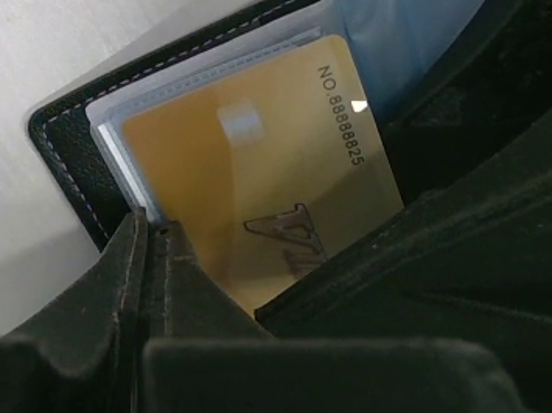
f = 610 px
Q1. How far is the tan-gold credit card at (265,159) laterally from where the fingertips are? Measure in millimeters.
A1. right by 24 millimeters

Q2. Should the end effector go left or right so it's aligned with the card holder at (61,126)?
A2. left

